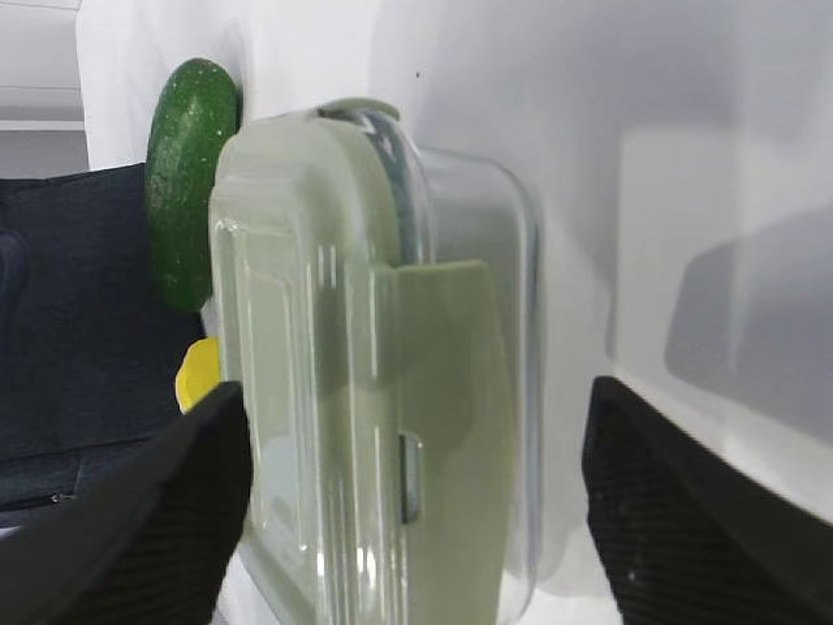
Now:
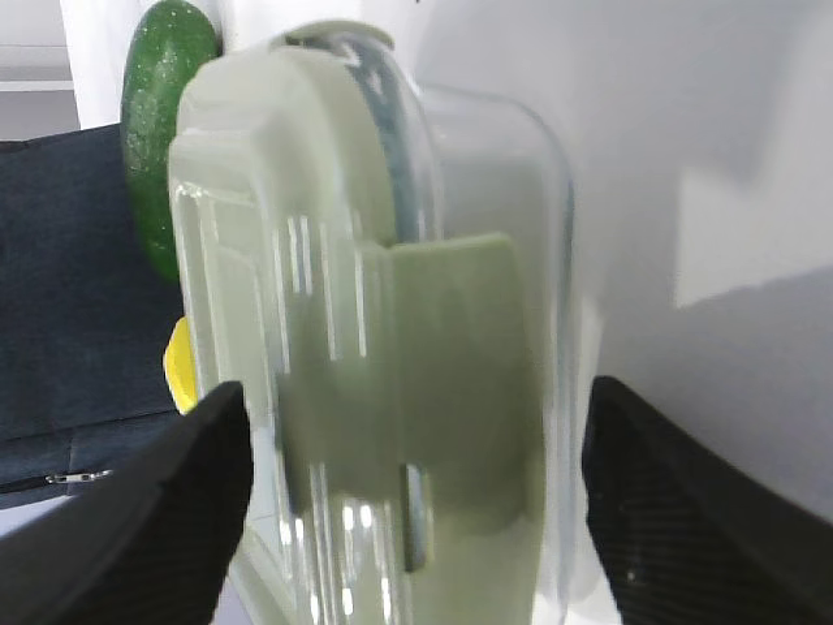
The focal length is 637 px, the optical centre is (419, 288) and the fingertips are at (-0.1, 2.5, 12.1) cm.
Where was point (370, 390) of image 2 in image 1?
[378, 379]
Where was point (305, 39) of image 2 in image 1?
[333, 112]
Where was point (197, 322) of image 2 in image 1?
[227, 334]
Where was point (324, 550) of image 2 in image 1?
[338, 511]
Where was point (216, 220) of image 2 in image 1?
[247, 249]
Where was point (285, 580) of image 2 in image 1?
[300, 550]
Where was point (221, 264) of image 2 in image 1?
[253, 285]
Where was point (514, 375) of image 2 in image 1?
[491, 371]
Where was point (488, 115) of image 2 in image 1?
[472, 173]
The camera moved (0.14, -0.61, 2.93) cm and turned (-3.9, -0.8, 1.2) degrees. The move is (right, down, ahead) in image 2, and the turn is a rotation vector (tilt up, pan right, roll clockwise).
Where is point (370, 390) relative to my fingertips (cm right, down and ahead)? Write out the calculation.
Same point in image 1: (378, 379)
Lens distortion: small
With the camera's turn undone = (378, 379) rotated by (3.9, 0.8, -1.2) degrees = (389, 336)
Shift in y = 336 - 390 = -54 px
Pixels from centre = 336 - 288 = 48 px
Depth = (focal length * move down - pixels from centre * move ahead) / shift = (637 * (-0.61) - 48 * 2.93) / (-54) = (-388.57 - 140.64) / (-54) = -529.21 / (-54) = 9.8 cm
Right of the camera = (x - centre x) * depth / focal length = (370 - 419) * 9.8 / 637 = -0.8 cm
Down from the camera = (y - centre y) * depth / focal length = (390 - 288) * 9.8 / 637 = 1.6 cm
Offset = (right, down, depth) - fingertips = (-0.8, 1.6, 9.8) - (-0.1, 2.5, 12.1) = (-0.7, -0.9, -2.3) cm
Between the fingers? no
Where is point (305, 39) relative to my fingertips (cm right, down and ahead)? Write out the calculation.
Same point in image 1: (333, 112)
Lens distortion: small
With the camera's turn undone = (333, 112) rotated by (3.9, 0.8, -1.2) degrees = (336, 67)
Shift in x = 336 - 305 = 31 px
Pixels from centre = 336 - 419 = -83 px
Depth = (focal length * move right - pixels from centre * move ahead) / shift = (637 * 0.14 - (-83) * 2.93) / 31 = (89.18 - (-243.19)) / 31 = 332.37 / 31 = 10.7 cm
Right of the camera = (x - centre x) * depth / focal length = (305 - 419) * 10.7 / 637 = -1.9 cm
Down from the camera = (y - centre y) * depth / focal length = (39 - 288) * 10.7 / 637 = -4.2 cm
Offset = (right, down, depth) - fingertips = (-1.9, -4.2, 10.7) - (-0.1, 2.5, 12.1) = (-1.8, -6.7, -1.4) cm
Between the fingers? no
